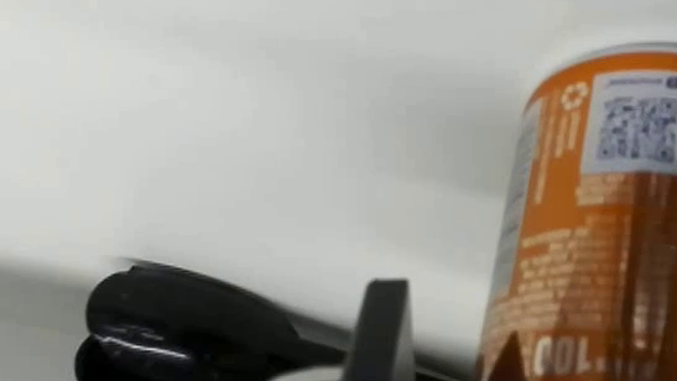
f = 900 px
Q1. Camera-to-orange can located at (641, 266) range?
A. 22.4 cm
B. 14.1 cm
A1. B

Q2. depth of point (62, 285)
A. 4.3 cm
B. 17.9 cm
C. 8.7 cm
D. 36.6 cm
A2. D

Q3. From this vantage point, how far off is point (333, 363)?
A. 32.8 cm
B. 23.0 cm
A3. A

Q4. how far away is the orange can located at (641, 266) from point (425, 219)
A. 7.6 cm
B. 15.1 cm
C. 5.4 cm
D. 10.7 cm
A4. D

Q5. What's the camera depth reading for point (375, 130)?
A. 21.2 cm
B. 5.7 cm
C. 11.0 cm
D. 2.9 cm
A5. A

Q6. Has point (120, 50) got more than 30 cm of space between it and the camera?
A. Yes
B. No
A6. B

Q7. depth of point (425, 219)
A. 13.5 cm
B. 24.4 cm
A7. B

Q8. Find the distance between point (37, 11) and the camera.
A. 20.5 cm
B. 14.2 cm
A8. A

